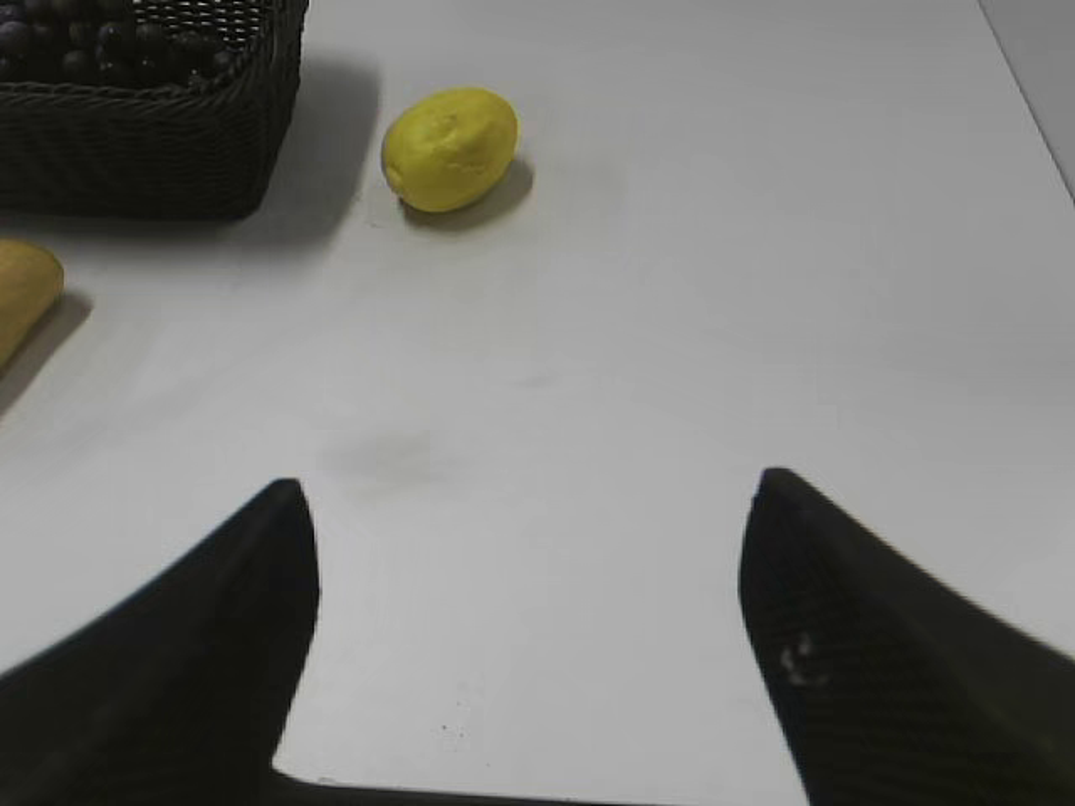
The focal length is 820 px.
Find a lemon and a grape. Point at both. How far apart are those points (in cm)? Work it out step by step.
Lemon: at (449, 150), depth ≈ 43.5 cm
Grape: at (101, 41), depth ≈ 47.9 cm
Gap in the image plane ≈ 21.8 cm
Depth gap = 47.9 - 43.5 = 4.4 cm
Distance = √(gap in the image plane² + depth gap²) = √(21.8² + 4.4²) = 22.2 cm
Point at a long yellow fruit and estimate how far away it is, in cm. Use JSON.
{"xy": [19, 294], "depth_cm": 38.6}
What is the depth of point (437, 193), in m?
0.446
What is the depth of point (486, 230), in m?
0.464
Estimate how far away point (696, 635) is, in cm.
32.6
